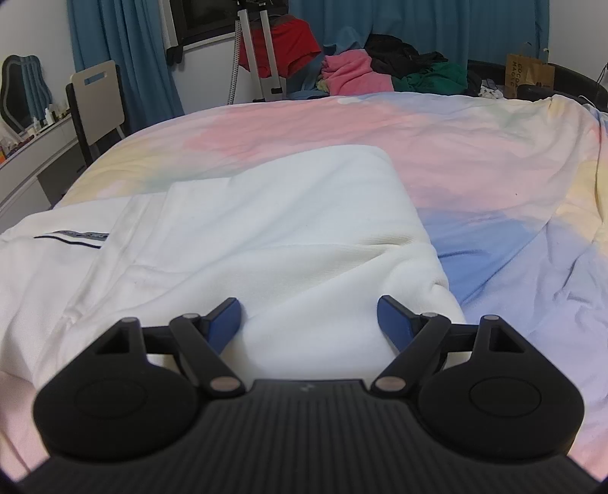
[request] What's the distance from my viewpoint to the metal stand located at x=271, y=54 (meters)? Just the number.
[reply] 1.054
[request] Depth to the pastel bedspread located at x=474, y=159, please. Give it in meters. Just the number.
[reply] 0.323
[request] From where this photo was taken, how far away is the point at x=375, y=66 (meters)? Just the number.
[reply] 1.123
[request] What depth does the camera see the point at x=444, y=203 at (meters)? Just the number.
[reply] 0.267
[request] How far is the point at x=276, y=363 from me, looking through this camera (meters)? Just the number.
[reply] 0.120
